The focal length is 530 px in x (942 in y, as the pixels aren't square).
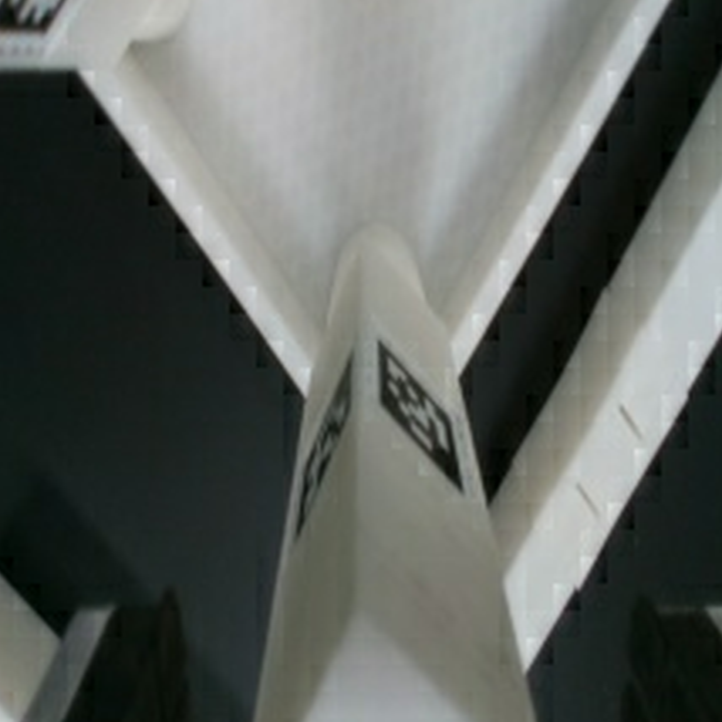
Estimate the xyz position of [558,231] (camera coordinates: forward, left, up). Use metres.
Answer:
(0.196, -0.073, 0.027)

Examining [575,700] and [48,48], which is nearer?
[48,48]

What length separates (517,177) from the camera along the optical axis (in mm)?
189

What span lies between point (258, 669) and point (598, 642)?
0.475ft

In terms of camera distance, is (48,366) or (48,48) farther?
(48,366)

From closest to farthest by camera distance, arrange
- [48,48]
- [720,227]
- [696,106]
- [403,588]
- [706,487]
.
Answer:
[403,588] < [48,48] < [720,227] < [696,106] < [706,487]

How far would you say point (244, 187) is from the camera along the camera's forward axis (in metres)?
0.192

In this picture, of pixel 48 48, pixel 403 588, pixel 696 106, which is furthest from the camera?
pixel 696 106

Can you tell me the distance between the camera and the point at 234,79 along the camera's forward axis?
18.5 centimetres

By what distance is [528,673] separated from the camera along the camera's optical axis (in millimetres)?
227

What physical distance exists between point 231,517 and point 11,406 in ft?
0.286

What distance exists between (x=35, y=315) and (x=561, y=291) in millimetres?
198

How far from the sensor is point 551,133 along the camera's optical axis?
181mm

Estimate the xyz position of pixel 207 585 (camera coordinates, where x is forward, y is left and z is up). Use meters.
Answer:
(0.223, 0.064, -0.052)

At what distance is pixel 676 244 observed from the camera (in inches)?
6.81

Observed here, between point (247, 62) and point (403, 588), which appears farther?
point (247, 62)

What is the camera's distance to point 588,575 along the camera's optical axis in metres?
0.219

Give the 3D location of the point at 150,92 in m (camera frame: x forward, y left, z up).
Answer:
(0.177, 0.069, 0.050)

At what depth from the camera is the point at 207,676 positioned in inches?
9.06

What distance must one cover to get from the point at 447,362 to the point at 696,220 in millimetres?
91

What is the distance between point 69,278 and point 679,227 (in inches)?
8.48

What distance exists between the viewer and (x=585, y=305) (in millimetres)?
200

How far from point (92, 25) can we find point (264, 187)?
68 millimetres
